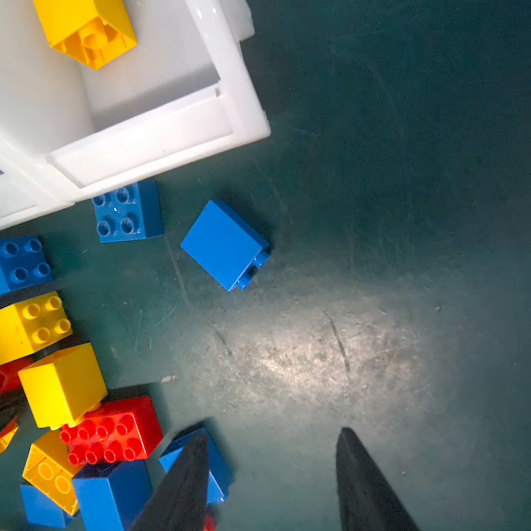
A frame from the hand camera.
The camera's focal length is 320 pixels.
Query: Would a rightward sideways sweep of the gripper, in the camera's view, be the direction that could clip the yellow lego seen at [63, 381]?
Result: no
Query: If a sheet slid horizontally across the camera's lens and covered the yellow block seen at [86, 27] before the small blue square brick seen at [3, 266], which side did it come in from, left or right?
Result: right
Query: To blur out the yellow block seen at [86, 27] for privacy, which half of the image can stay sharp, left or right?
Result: right
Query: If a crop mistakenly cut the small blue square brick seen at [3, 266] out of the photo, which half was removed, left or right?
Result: left
